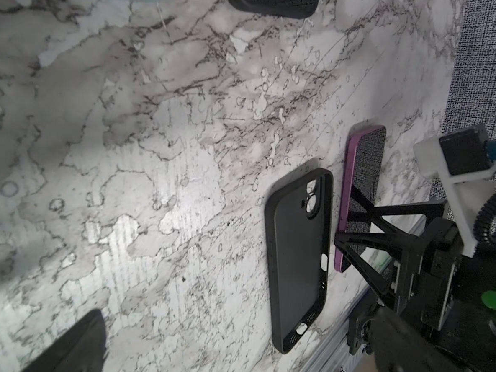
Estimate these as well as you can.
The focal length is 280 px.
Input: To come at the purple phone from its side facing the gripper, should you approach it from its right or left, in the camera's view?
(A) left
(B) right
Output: (A) left
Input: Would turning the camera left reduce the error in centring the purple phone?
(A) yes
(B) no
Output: (B) no
